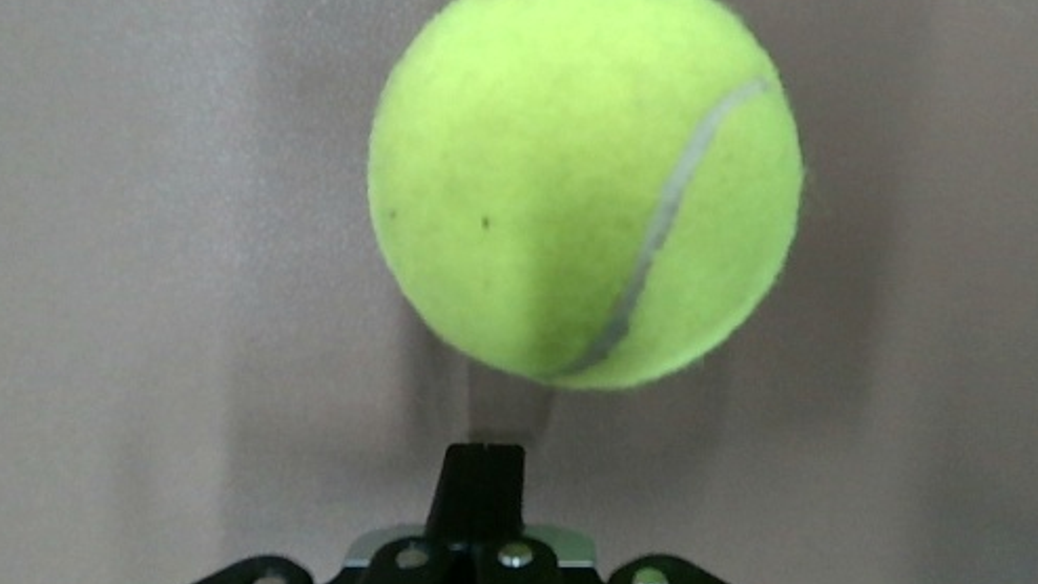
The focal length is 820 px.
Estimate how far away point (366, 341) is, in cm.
15.9
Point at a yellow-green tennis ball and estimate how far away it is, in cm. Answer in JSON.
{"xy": [585, 162], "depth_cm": 10.5}
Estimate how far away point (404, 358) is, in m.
0.16
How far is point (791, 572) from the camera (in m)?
0.17
